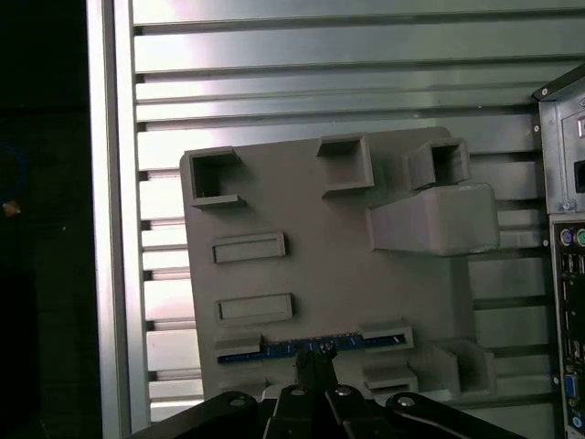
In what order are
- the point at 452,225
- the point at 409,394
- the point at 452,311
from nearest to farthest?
the point at 409,394
the point at 452,225
the point at 452,311

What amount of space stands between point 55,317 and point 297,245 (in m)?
1.11

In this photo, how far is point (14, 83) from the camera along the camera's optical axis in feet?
3.63

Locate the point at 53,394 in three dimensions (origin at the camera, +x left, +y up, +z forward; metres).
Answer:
(0.711, -0.509, 1.071)

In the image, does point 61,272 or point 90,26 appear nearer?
point 90,26

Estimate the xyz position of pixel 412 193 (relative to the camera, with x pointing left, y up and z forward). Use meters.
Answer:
(-0.096, 0.025, 0.286)

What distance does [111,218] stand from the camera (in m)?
0.29

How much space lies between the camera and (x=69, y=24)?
3.647 ft

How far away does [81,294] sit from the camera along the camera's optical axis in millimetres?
1081

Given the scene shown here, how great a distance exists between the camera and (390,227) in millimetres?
222

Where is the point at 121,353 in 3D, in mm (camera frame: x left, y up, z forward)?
(135, -102, 285)

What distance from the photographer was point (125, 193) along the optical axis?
11.35 inches

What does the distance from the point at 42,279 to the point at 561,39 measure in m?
1.30

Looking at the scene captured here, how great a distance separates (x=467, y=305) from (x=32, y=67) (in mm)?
1363

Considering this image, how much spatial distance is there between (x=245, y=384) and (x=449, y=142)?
0.762 feet

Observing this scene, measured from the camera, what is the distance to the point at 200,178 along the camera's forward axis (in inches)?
10.20

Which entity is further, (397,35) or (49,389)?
(49,389)

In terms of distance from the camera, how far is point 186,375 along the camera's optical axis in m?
0.28

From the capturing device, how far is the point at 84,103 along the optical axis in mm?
1100

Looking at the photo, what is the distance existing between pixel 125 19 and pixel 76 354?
1087 mm

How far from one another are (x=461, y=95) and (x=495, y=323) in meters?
0.19

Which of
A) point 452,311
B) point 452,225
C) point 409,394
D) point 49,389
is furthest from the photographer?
point 49,389
